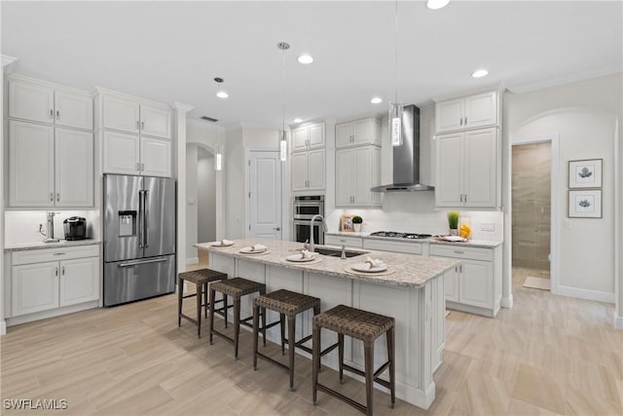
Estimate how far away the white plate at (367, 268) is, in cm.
213.5
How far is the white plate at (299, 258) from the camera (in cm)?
256.1
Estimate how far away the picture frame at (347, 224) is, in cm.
548.4
